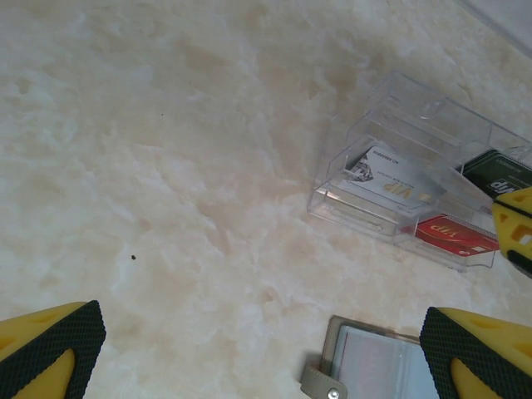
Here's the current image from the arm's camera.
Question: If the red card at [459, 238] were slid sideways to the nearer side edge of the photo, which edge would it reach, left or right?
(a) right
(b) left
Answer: a

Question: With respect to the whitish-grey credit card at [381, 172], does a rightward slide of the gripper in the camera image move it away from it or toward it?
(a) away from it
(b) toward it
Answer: b

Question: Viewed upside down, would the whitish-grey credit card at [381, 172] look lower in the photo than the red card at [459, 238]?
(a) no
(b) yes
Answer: b

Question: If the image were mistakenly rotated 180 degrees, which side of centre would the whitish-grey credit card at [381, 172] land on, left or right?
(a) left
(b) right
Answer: a

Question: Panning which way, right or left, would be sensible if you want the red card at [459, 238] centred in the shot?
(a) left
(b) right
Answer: b

